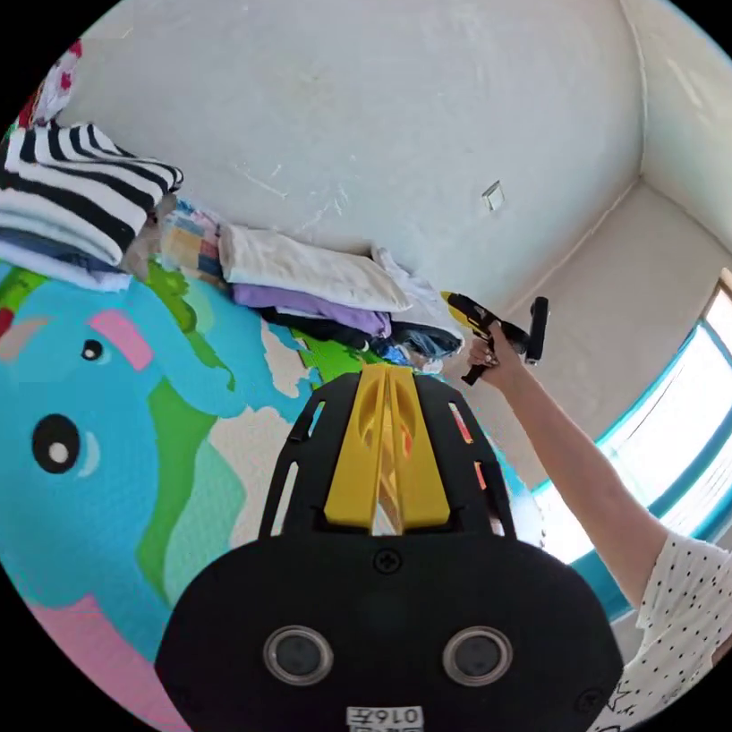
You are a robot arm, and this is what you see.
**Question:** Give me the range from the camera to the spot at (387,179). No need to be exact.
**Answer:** 74 cm

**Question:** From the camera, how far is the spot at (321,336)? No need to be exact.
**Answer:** 60 cm

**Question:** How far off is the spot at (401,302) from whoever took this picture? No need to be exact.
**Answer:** 76 cm

